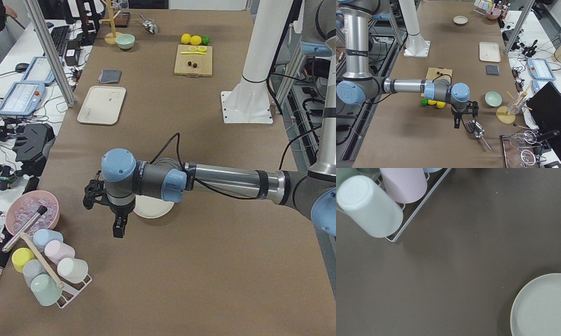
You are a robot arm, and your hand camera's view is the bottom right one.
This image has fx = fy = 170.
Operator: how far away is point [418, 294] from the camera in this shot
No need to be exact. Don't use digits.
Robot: fifteen inches
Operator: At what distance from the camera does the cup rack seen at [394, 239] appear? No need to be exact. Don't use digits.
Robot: fifteen inches
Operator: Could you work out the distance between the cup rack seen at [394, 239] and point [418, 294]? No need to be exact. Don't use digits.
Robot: five inches
